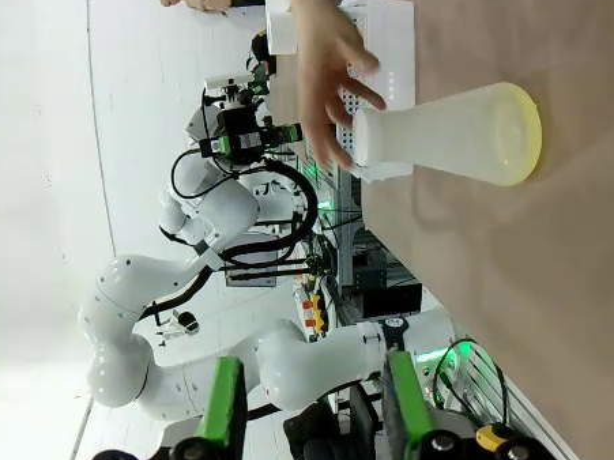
| nearer item, the surface at (429, 37) vs the surface at (48, 453) | surface at (429, 37) |
| farther from viewpoint the surface at (326, 285) vs the surface at (169, 57) | surface at (169, 57) |
| range to the surface at (458, 383) (cm) | 92 |
| the surface at (458, 383) to the surface at (429, 37) straight line (cm) | 64 |
| the surface at (375, 374) depth (cm) | 98 |
| viewer distance to the surface at (229, 56) (cm) | 388 |
